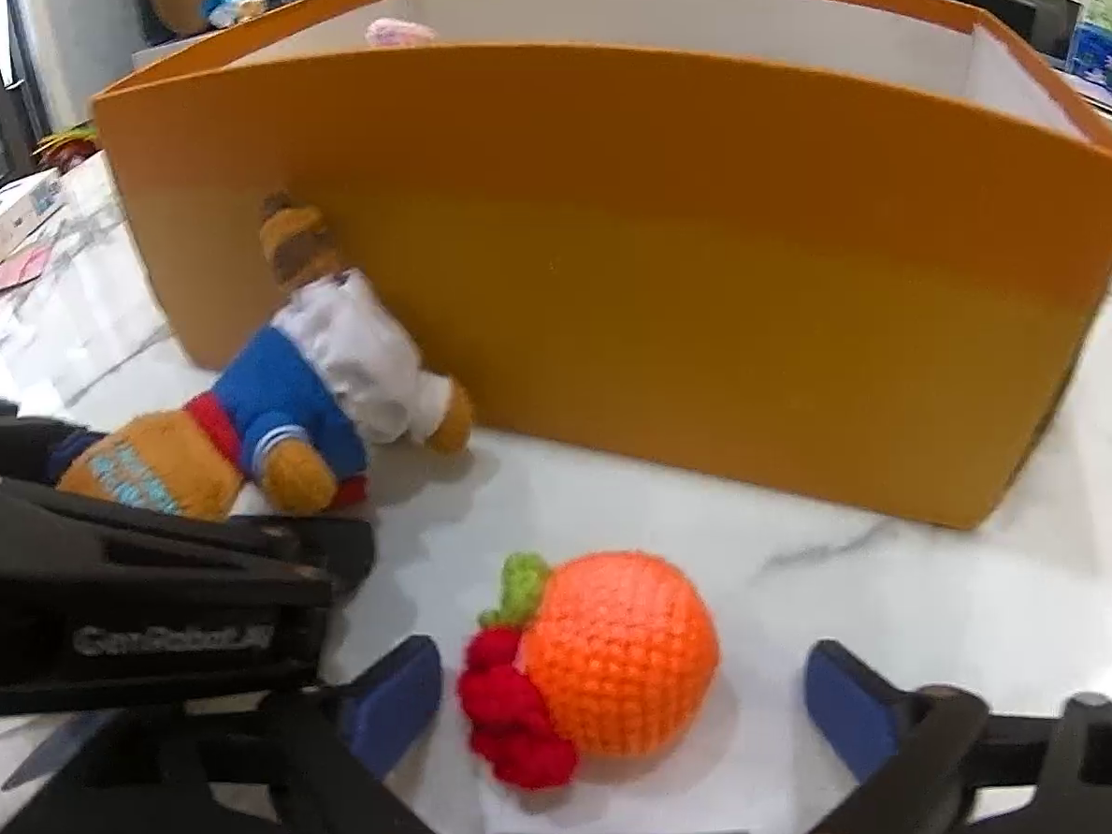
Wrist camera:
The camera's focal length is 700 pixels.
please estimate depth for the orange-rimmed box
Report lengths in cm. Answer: The depth is 13.8 centimeters.
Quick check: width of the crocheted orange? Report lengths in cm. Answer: It's about 3.2 centimeters across.
